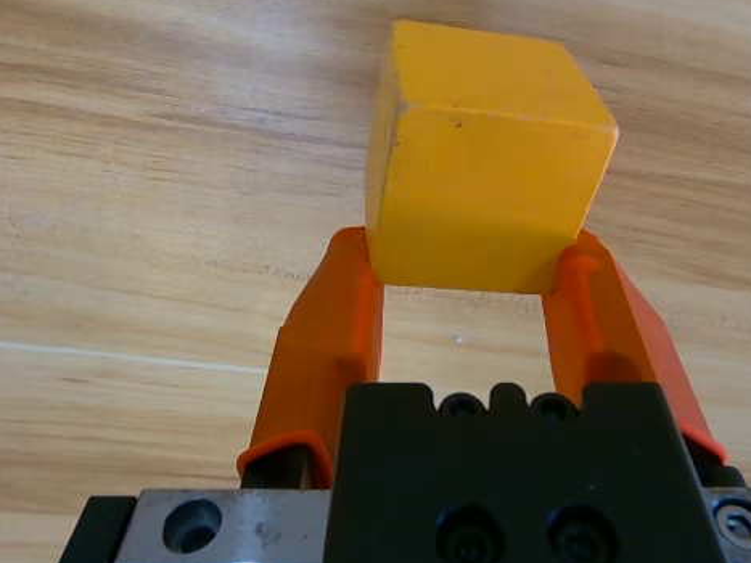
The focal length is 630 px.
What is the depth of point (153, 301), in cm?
22.4
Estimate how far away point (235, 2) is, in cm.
18.1
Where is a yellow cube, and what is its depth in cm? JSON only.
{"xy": [494, 134], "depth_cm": 10.4}
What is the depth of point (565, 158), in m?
0.108
